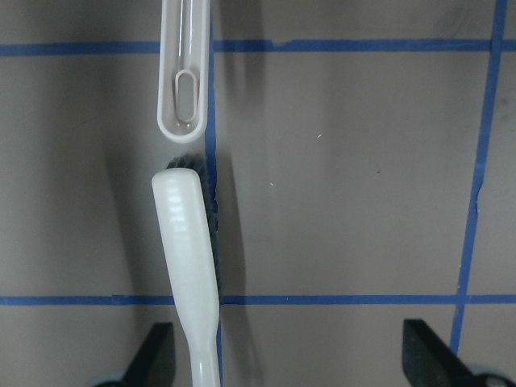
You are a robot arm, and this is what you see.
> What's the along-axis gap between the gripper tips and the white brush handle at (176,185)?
Approximately 0.128 m.
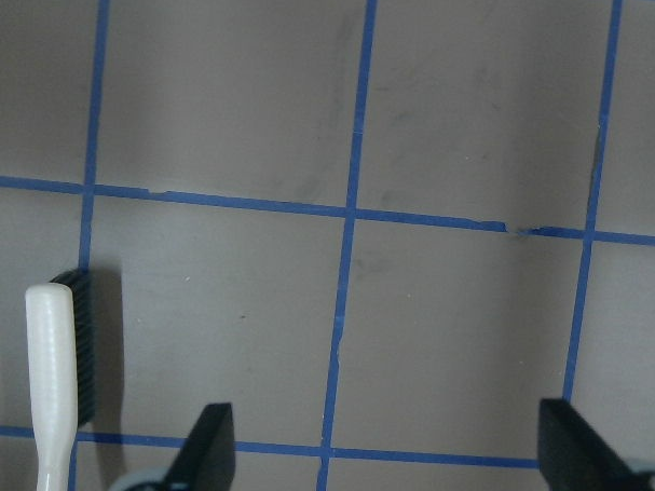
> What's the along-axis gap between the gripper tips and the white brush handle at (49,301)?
Approximately 0.253 m.
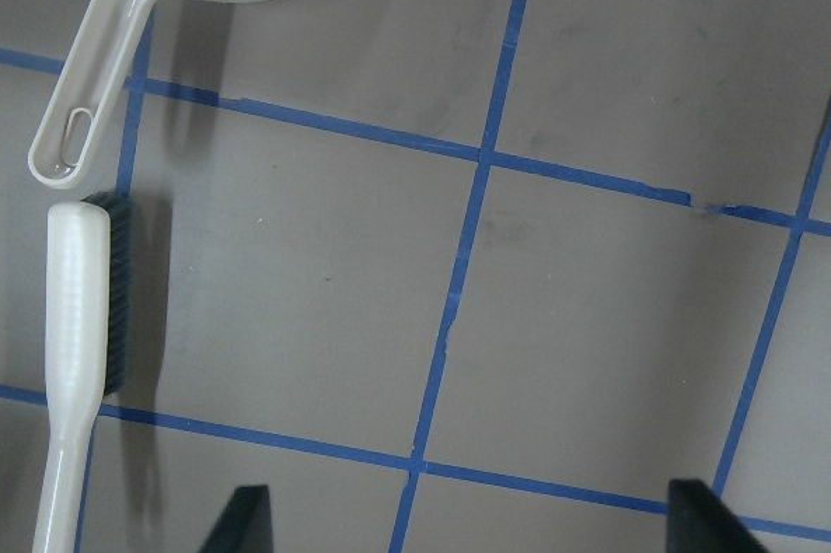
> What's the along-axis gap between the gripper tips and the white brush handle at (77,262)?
Approximately 0.249 m.
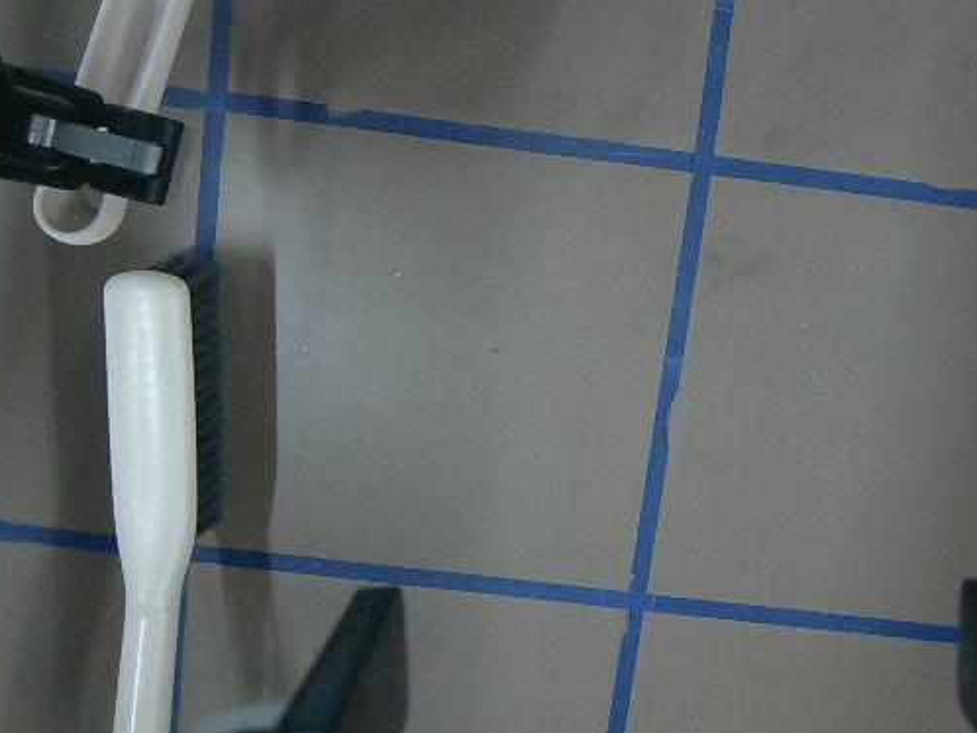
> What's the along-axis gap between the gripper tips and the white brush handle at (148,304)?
Approximately 0.249 m.
